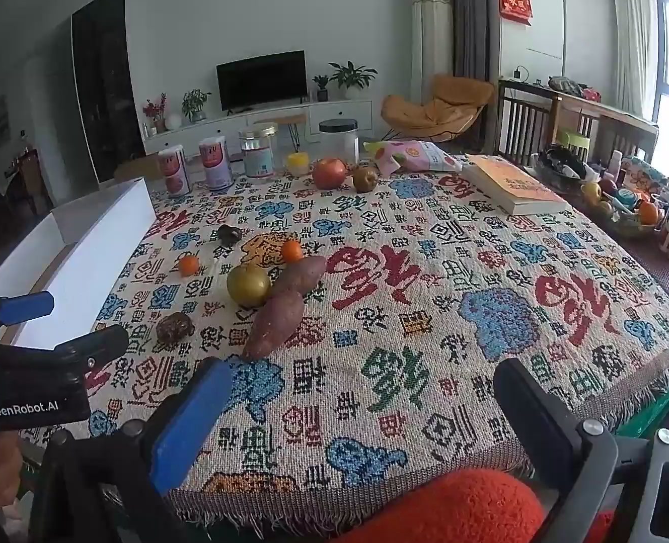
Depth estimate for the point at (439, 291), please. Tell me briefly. Roughly 34.7 cm from the viewpoint.
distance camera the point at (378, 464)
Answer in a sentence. The camera is 20.3 cm from the point at (378, 464).
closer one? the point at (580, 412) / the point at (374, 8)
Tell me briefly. Looks like the point at (580, 412).
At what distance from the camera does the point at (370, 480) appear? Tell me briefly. 19.2 cm, roughly.
